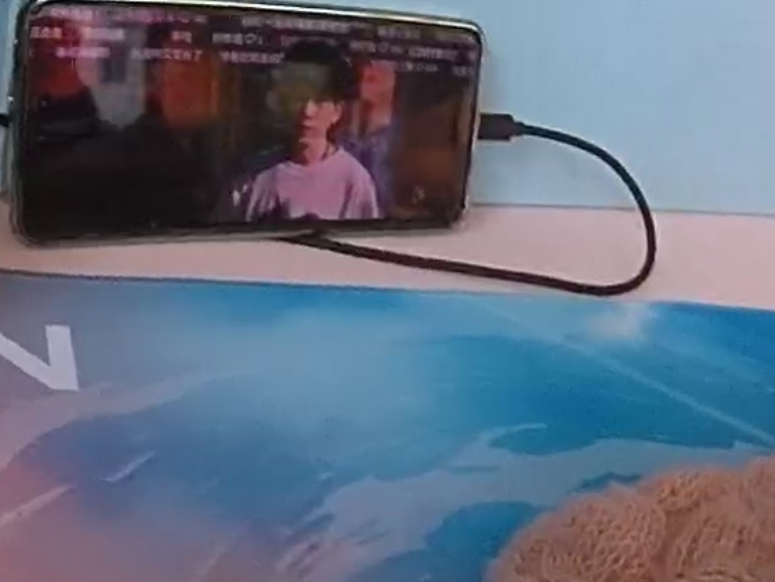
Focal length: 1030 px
**If an object sitting exactly at the photo's centre swapped places with the phone, which way would the phone move, right or left?
(A) left
(B) right**
(B) right

**To group a napkin with the phone, which side of the photo, left or right, should it be placed on?
(A) right
(B) left**
(B) left

